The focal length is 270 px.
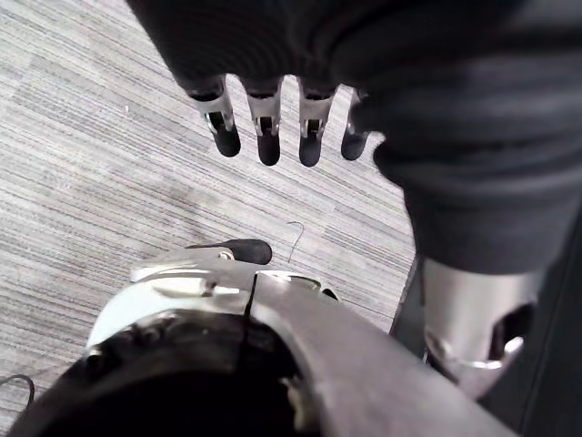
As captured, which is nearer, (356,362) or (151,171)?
(356,362)

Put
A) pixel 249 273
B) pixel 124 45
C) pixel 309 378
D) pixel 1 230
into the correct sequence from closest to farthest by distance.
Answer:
pixel 309 378 < pixel 249 273 < pixel 1 230 < pixel 124 45

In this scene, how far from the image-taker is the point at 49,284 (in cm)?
49.9

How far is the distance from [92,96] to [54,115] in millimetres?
73

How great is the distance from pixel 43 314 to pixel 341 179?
25.50 inches

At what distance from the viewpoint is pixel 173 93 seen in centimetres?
56.0

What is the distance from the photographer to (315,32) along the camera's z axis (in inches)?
2.38

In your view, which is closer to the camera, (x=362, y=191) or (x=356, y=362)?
(x=356, y=362)

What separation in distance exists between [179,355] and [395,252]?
0.659m

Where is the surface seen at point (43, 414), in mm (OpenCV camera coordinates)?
(-76, 56, 81)

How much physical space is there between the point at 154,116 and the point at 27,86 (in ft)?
0.699

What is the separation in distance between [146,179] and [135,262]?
6.47 inches

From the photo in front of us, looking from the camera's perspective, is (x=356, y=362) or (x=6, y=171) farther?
(x=6, y=171)

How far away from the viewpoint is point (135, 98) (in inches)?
21.32

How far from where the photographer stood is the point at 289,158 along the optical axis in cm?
62.7

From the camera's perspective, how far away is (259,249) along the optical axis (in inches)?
23.17

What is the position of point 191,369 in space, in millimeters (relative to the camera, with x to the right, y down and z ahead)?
(-37, 49, 96)

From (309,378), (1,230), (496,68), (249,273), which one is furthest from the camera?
(1,230)

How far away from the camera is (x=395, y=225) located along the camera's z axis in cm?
69.7

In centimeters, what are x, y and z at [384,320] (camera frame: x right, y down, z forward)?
(21.1, 23.0, 68.2)

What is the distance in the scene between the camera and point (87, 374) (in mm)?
93

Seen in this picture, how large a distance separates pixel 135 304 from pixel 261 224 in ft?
1.533

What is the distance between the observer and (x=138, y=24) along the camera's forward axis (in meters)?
0.545
